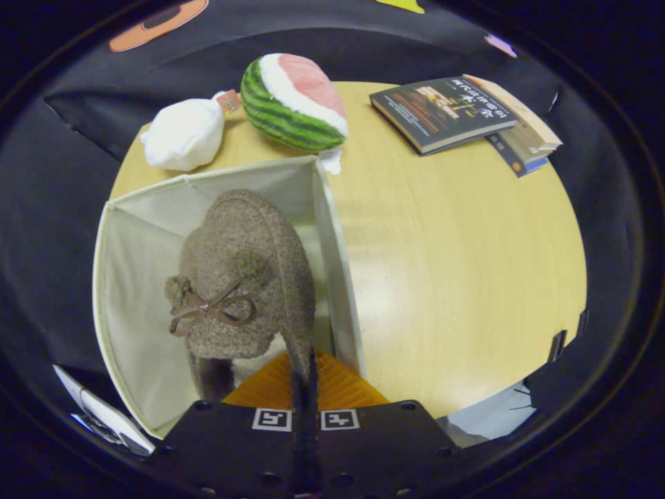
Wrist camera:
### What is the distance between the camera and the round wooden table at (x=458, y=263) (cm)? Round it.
roughly 29 centimeters

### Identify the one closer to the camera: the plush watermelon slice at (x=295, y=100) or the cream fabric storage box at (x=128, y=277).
the cream fabric storage box

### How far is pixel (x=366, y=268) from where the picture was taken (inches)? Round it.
roughly 11 inches

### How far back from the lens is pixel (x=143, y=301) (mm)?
roughly 160 millimeters

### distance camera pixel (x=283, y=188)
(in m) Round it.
roughly 0.18 meters

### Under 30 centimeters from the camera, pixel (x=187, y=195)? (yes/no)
yes

